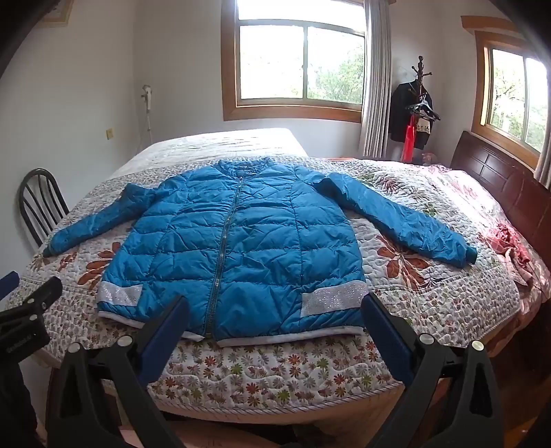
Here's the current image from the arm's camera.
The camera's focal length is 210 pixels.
The distance from the camera to the surface at (157, 155) minus the distance to the surface at (237, 252) comes out to 0.644 metres.
The actual distance between the surface at (359, 210) and the surface at (237, 252) is close to 0.285 metres.
Of the surface at (359, 210) and the surface at (203, 313), nearest the camera position is the surface at (203, 313).
The estimated depth of the surface at (357, 316) from the camera is 0.232 metres.
